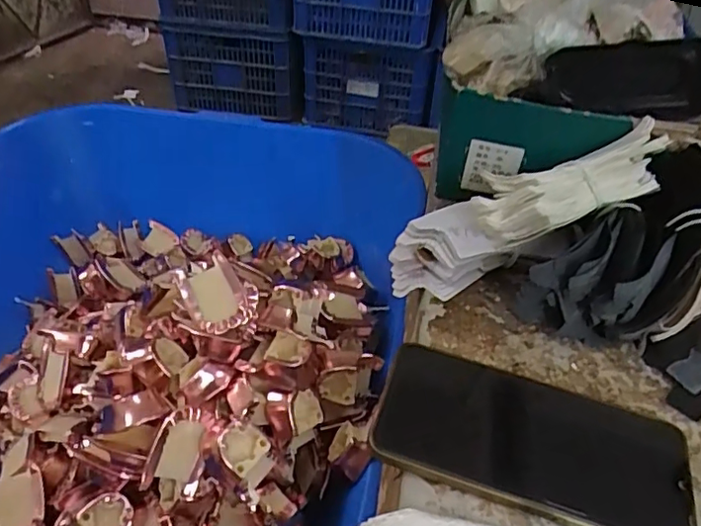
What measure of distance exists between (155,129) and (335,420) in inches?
19.69

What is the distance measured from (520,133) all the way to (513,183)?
0.06 metres

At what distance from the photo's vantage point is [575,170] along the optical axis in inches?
14.93

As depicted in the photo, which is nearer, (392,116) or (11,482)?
(11,482)

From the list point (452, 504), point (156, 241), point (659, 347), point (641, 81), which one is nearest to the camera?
point (452, 504)

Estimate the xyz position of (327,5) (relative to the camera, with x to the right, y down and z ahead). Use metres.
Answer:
(-0.077, -0.877, 1.960)

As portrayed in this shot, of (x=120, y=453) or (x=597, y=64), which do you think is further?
(x=597, y=64)

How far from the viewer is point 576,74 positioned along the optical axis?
0.43m

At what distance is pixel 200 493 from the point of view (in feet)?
1.24

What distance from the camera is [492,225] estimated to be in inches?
15.07

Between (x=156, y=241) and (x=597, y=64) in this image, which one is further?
(x=156, y=241)

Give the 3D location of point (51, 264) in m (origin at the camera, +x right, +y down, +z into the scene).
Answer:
(-0.357, 0.002, 0.688)

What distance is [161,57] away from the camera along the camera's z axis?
6.947ft

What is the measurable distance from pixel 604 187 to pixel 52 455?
0.45 meters

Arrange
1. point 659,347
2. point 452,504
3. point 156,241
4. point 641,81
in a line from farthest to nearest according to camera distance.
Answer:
point 156,241 → point 641,81 → point 659,347 → point 452,504

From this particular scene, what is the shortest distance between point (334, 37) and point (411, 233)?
1.75m

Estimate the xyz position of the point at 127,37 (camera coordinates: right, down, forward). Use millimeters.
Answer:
(-937, -947, 2413)

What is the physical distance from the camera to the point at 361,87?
202.2 cm

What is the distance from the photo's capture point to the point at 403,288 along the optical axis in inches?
16.27

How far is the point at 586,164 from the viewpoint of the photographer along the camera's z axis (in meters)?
0.38

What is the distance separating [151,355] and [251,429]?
94mm

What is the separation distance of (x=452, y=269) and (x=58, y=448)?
33.7 cm

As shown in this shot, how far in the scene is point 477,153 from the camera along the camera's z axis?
17.77 inches
